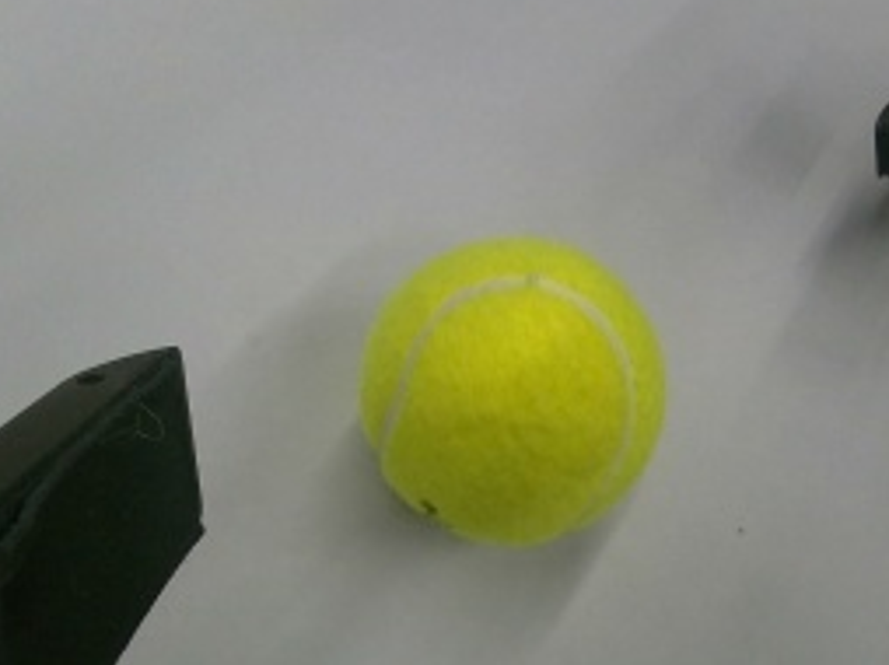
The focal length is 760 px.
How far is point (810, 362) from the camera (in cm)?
24.2
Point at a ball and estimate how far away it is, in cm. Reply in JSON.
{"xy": [516, 393], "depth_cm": 13.5}
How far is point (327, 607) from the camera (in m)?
0.167
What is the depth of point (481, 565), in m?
0.182
